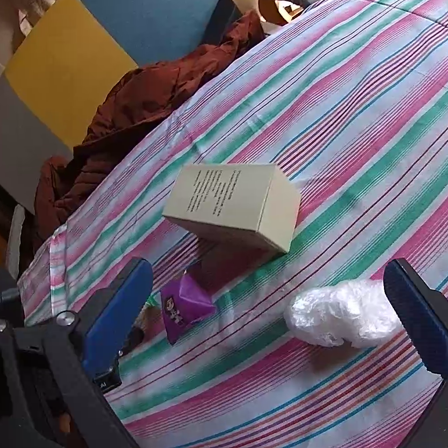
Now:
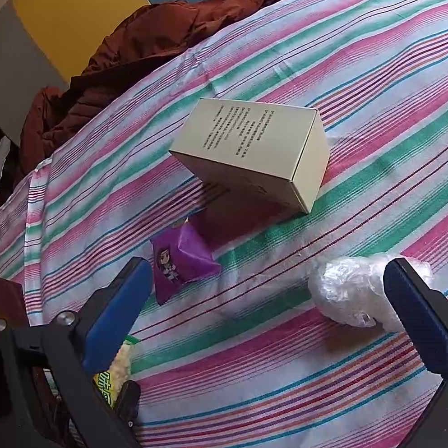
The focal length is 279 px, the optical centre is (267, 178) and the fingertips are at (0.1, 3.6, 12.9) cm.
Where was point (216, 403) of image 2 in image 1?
[228, 424]
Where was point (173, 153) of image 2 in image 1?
[166, 217]
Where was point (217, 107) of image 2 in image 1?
[196, 172]
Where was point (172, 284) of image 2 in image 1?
[178, 327]
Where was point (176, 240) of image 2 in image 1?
[178, 289]
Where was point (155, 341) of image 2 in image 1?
[172, 376]
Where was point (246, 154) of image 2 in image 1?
[220, 213]
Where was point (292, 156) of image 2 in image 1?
[256, 210]
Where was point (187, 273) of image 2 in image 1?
[189, 316]
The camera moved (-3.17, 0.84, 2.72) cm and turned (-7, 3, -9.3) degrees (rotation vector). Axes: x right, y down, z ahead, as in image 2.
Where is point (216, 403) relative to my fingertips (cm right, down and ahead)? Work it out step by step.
Same point in image 1: (228, 424)
Lens distortion: too large to triangulate
Estimated depth ≈ 14.0 cm
Right of the camera ≈ -3.5 cm
Down from the camera ≈ 15.3 cm
From the fingertips = (right, down, depth) − fingertips = (-3.5, 15.3, 14.0) − (0.1, 3.6, 12.9) = (-3.6, 11.7, 1.1) cm
Would the fingertips close on that exact spot? no
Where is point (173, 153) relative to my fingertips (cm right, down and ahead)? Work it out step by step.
Same point in image 1: (166, 217)
Lens distortion: too large to triangulate
Estimated depth ≈ 19.2 cm
Right of the camera ≈ -6.7 cm
Down from the camera ≈ -1.8 cm
From the fingertips = (right, down, depth) − fingertips = (-6.7, -1.8, 19.2) − (0.1, 3.6, 12.9) = (-6.8, -5.4, 6.3) cm
Would the fingertips close on that exact spot? no
